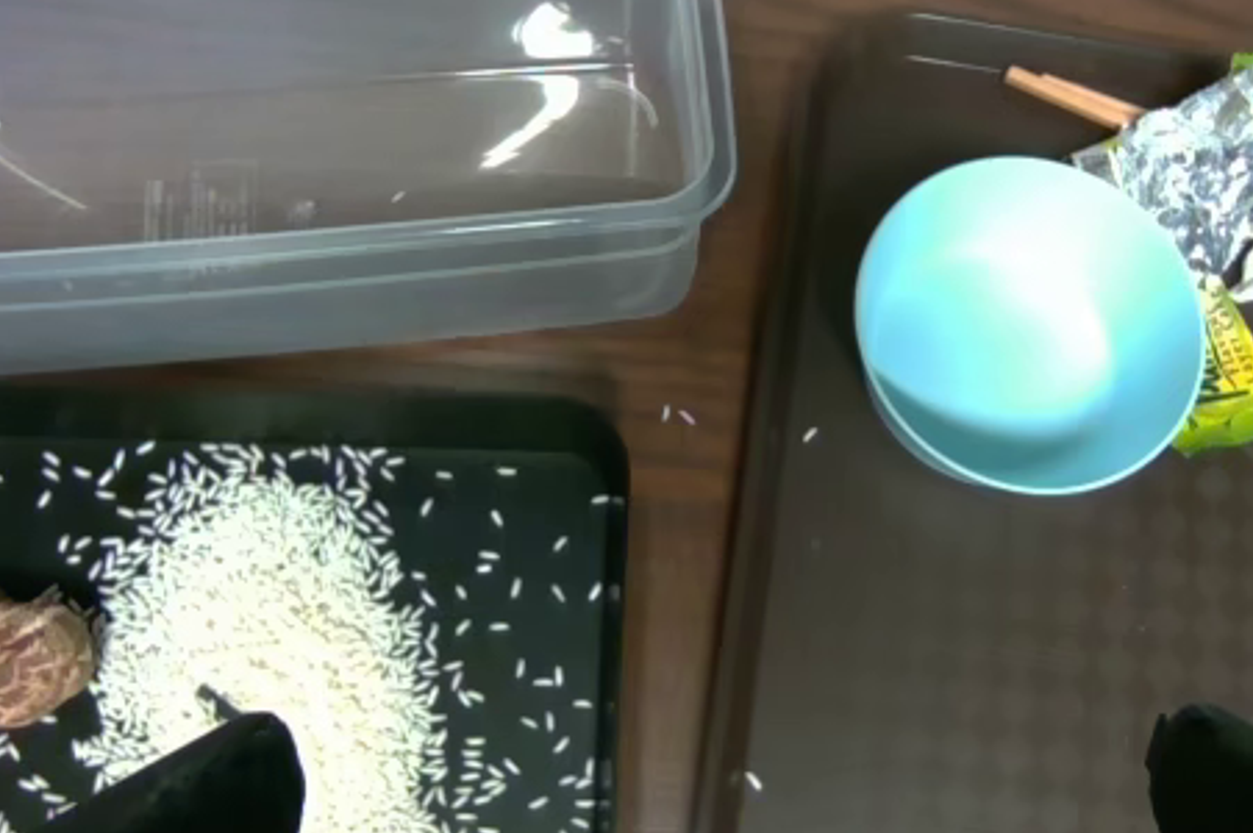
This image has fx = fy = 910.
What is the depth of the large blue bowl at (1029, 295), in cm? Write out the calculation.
Actual size ≈ 11.8 cm
Edge pixels: (1030, 159), (1030, 492)
Size in the image = 492 − 159 = 333 px
Distance = focal length × actual size ÷ size in the image = 910 × 11.8 ÷ 333 = 32.2 cm
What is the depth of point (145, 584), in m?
0.312
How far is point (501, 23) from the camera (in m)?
0.344
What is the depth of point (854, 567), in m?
0.325
